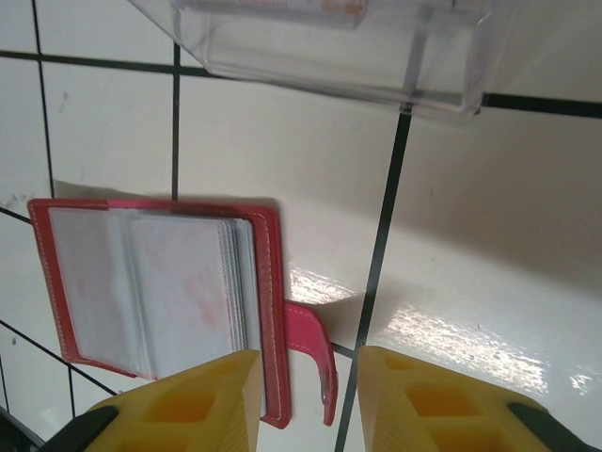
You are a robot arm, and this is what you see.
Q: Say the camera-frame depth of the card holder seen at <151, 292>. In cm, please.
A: 18.7 cm
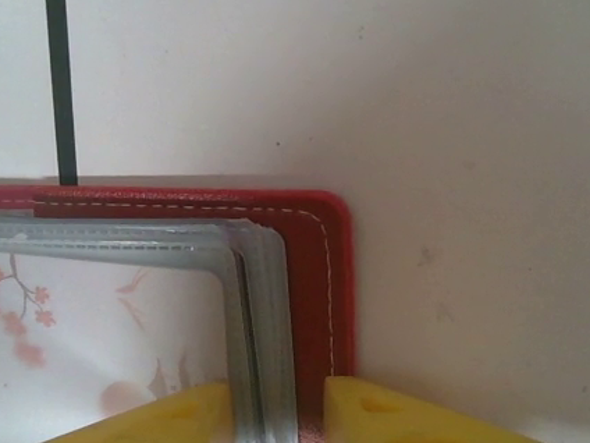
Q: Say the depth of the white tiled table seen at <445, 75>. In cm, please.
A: 7.8 cm
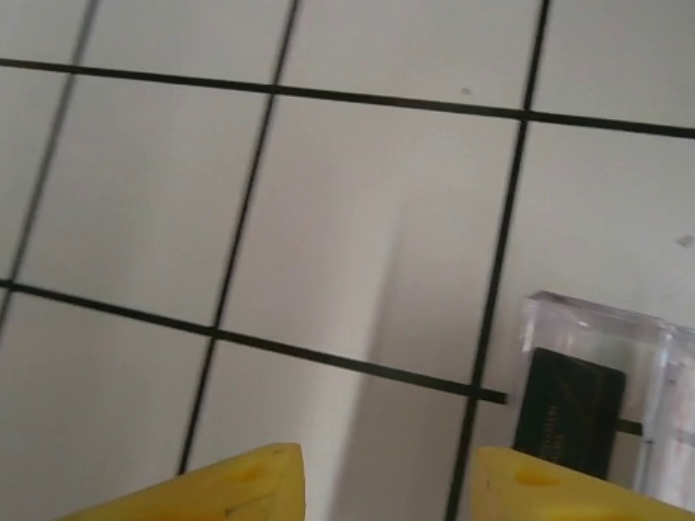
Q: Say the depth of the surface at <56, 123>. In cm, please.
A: 27.1 cm
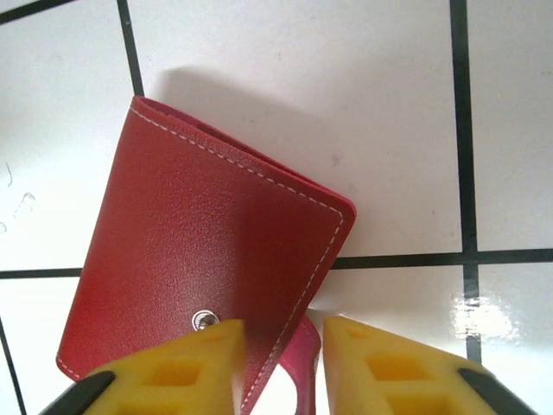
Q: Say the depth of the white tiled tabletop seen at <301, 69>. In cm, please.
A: 10.1 cm
